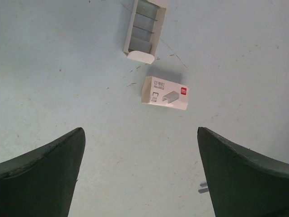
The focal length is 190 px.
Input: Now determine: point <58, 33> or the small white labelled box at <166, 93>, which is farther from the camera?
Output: small white labelled box at <166, 93>
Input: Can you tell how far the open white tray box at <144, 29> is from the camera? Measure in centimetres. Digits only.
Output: 19.9
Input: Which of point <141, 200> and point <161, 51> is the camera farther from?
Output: point <141, 200>
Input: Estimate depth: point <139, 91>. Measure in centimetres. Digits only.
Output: 22.3
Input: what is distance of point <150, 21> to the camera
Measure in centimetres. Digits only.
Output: 19.9
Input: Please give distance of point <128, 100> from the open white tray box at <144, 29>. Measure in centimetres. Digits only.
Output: 7.8
